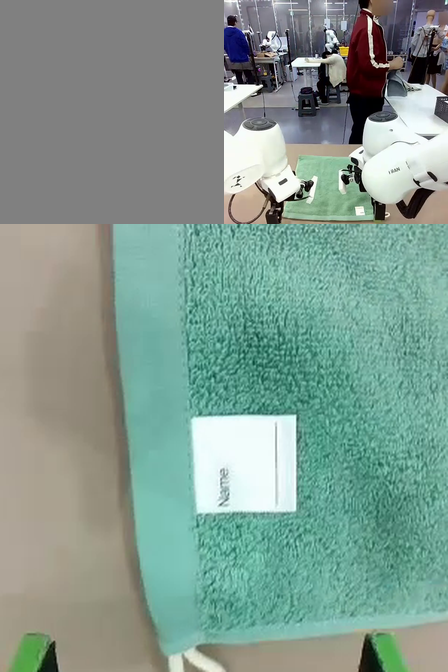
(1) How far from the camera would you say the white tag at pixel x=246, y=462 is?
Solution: 16.4cm
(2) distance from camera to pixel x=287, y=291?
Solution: 15.0cm
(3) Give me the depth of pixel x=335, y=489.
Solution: 17.1cm
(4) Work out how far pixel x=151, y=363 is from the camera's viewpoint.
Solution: 15.1cm
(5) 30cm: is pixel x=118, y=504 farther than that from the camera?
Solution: nope
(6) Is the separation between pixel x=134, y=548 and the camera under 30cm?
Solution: yep
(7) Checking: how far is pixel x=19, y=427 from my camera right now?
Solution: 15.3cm
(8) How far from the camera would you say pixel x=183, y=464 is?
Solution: 16.3cm
